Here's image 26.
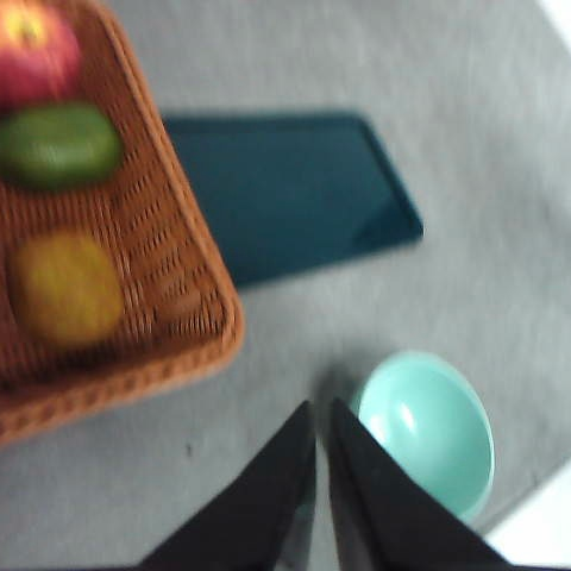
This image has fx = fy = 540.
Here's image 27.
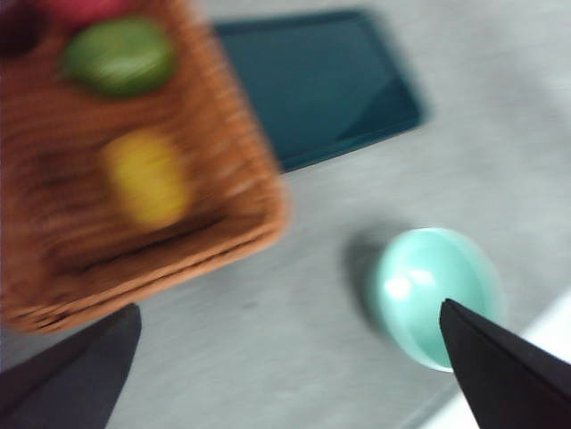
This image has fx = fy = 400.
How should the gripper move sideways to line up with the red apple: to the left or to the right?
Left.
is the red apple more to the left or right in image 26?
Left.
